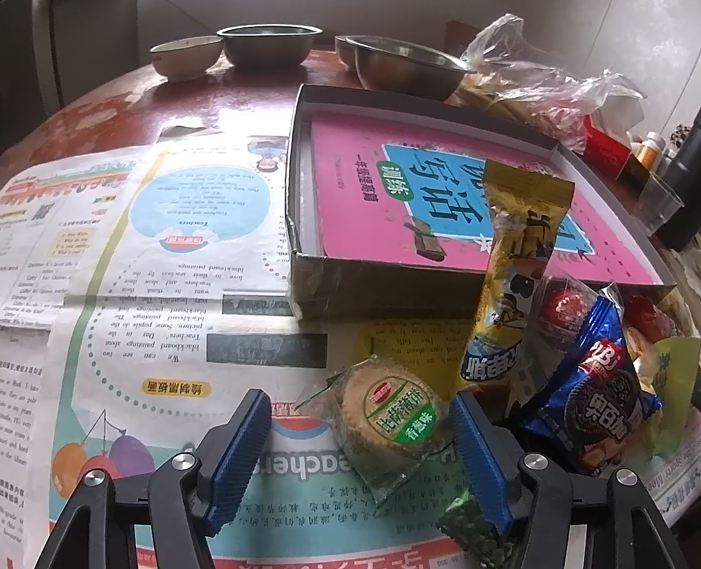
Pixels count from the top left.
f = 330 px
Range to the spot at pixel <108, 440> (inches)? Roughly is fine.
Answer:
4 inches.
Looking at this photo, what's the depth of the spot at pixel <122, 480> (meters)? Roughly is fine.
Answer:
0.06 meters.
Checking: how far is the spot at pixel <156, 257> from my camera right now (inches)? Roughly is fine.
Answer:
6 inches.
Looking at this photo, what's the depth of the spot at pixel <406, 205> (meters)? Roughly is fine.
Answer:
0.20 meters.
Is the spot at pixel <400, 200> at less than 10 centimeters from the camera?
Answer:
No.
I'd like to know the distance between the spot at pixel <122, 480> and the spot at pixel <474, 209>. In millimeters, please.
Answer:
238 millimeters.
